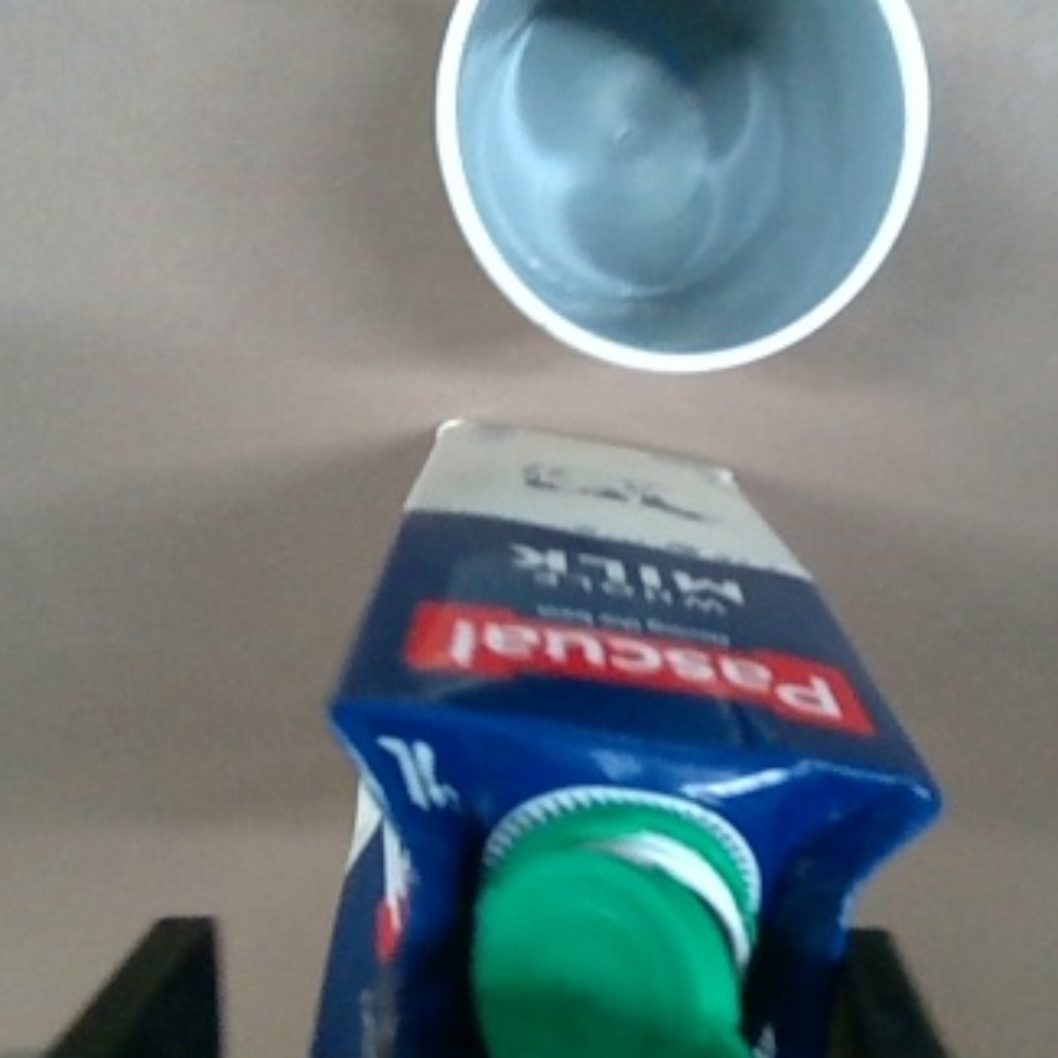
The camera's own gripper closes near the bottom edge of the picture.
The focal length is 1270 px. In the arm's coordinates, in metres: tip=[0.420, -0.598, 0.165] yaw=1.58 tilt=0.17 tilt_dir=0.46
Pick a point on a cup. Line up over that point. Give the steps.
Cup: at (682, 102)
Where the gripper would land: (523, 1015)
Offset right in the picture ≈ 0.044 m
Offset up in the picture ≈ 0.128 m
Picture right, in the arm's axes = (cos(yaw), sin(yaw)) = (cos(1.58), sin(1.58)) = (-0.009, 1.000)
Picture up, in the arm's axes = (-sin(yaw), cos(yaw)) = (-1.000, -0.009)
Move = offset right × picture right + offset up × picture up = 0.044 × (-0.009, 1.000) + 0.128 × (-1.000, -0.009) = (-0.128, 0.043) m
Target = tip + move = (0.420, -0.598) + (-0.128, 0.043) = (0.292, -0.555) m
Distance to move = √((-0.128)² + 0.043²) = 0.135 m
Lined up to begin with (within 0.02 m)? 0.135 ≥ 0.02, so no
